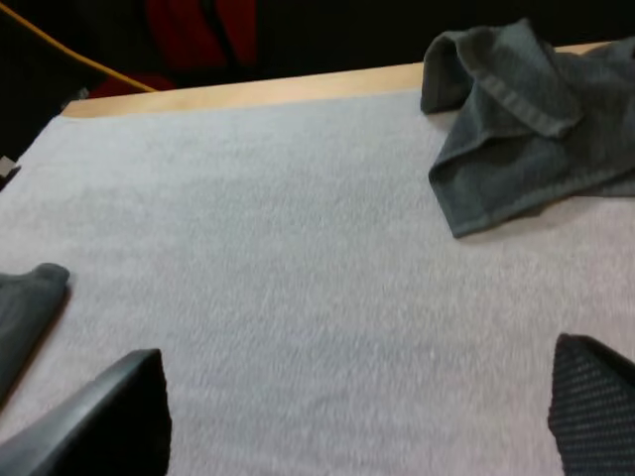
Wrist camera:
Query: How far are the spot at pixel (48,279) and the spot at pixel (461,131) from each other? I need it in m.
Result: Approx. 0.438 metres.
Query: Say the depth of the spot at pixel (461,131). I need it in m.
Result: Approx. 0.572 metres.
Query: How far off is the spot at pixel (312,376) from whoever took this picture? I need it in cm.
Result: Approx. 48.1 centimetres.
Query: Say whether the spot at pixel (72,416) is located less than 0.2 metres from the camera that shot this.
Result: Yep.
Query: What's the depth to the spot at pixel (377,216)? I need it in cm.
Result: Approx. 57.5 centimetres.
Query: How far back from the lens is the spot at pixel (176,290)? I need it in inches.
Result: Approx. 23.4 inches.
